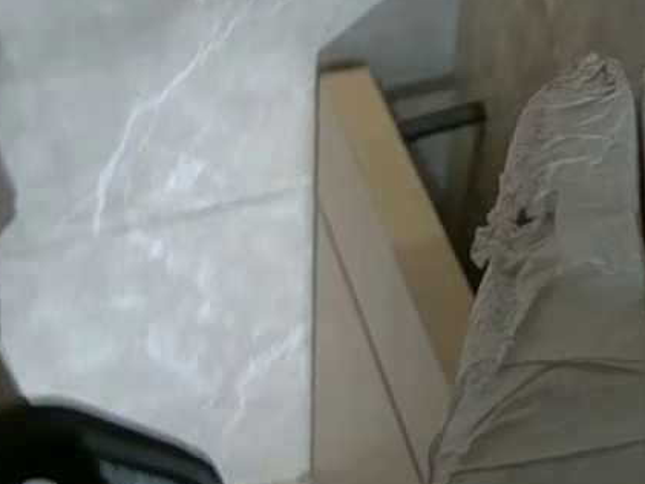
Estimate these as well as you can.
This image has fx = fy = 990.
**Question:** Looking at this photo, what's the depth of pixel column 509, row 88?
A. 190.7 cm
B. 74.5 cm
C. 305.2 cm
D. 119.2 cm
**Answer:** B. 74.5 cm

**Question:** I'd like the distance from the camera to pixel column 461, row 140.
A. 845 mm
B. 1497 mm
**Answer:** A. 845 mm

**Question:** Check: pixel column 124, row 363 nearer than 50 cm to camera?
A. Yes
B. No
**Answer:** B. No

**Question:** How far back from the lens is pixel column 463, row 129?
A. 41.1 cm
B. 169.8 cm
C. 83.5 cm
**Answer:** C. 83.5 cm

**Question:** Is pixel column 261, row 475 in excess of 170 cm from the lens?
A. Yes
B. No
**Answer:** B. No

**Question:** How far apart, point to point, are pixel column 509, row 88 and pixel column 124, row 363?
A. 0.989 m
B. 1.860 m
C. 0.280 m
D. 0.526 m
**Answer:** D. 0.526 m

